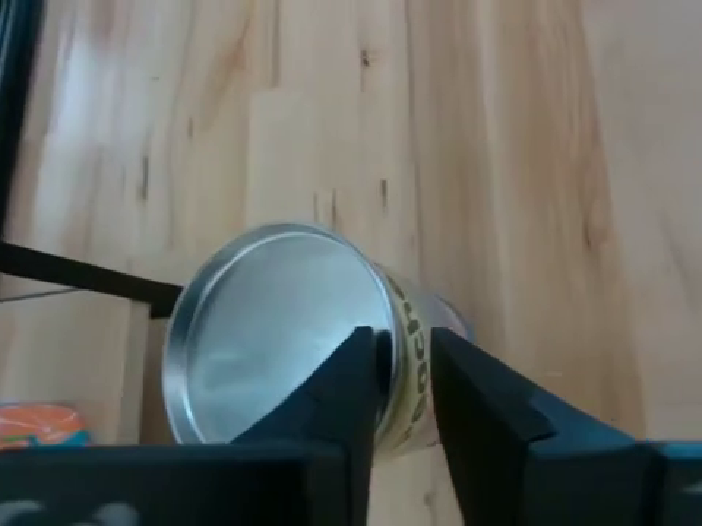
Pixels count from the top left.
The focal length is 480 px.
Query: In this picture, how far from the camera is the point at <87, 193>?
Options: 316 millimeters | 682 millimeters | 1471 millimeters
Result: 316 millimeters
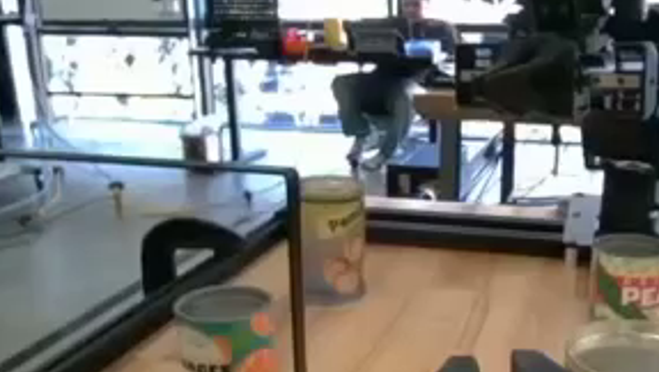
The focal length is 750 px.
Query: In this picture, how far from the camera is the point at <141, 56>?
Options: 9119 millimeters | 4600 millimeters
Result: 4600 millimeters
